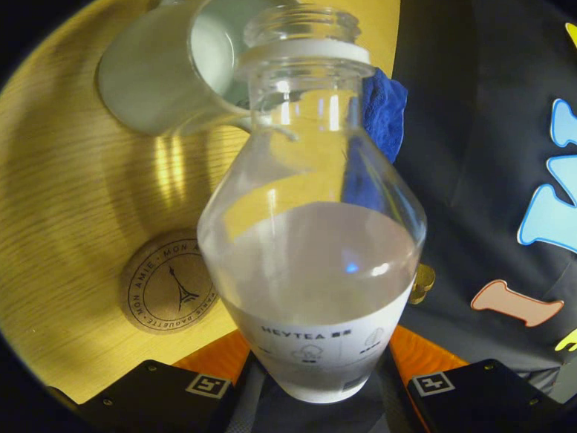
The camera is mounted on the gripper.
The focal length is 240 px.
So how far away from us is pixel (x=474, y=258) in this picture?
Roughly 36.4 cm
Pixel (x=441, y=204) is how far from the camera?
Roughly 37.3 cm
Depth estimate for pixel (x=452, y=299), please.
Roughly 42.3 cm
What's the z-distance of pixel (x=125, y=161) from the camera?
Roughly 9.6 cm
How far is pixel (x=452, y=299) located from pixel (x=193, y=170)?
Roughly 58.2 cm
